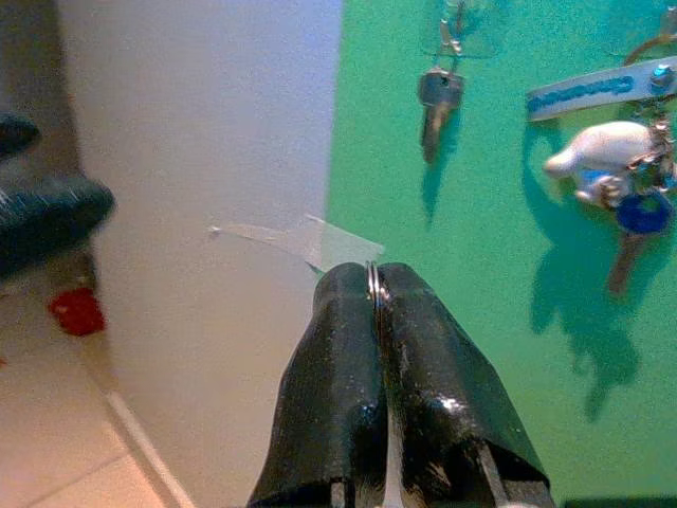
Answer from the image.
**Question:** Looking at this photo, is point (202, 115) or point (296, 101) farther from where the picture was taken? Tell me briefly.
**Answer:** Point (202, 115) is further away.

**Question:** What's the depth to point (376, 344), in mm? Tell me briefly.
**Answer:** The depth is 68 mm.

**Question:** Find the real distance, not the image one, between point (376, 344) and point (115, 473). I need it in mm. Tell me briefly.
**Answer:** It comes to 1054 mm.

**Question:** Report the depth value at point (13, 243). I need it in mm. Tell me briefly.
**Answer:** Depth: 112 mm.

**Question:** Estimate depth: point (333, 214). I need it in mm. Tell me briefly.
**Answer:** It's roughly 344 mm from the lens.

